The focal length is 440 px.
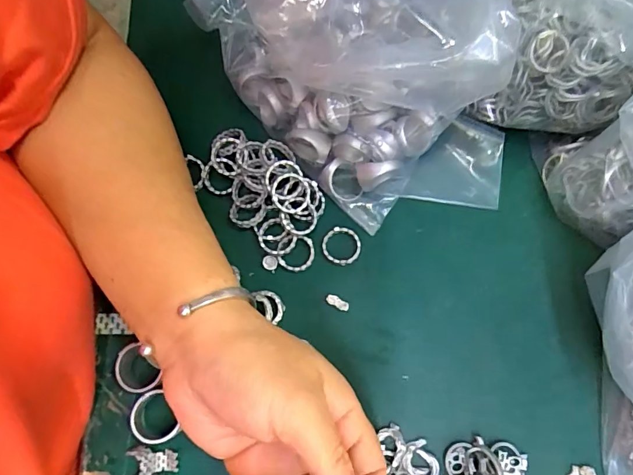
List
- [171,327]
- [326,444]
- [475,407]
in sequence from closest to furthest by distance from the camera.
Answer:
[326,444], [171,327], [475,407]

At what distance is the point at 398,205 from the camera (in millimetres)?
283

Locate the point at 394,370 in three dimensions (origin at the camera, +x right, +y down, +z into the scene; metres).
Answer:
(0.046, 0.079, 0.256)

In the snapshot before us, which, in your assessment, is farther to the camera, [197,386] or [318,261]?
[318,261]

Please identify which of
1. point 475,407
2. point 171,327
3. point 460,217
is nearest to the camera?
point 171,327

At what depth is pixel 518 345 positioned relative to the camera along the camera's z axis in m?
0.26

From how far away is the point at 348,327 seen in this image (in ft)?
0.87

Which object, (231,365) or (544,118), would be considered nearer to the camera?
(231,365)

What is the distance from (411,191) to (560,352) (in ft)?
0.44

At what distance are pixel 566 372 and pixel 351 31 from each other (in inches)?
9.38

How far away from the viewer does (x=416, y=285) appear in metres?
0.27

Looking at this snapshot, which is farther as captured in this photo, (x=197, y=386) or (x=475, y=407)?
(x=475, y=407)

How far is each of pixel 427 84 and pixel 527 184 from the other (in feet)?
0.35

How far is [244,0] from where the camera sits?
29.6 cm

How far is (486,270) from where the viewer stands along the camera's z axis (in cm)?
26.9

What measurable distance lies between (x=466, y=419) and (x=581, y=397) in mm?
70

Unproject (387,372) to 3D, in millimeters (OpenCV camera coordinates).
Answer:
(43, 79, 256)

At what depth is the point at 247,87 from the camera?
298 millimetres

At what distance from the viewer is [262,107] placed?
0.29m

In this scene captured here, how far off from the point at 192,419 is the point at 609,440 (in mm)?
224

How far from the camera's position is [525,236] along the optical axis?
273mm

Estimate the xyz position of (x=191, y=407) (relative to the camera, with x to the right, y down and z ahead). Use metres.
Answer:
(-0.056, 0.077, 0.202)

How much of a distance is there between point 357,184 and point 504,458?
177 mm
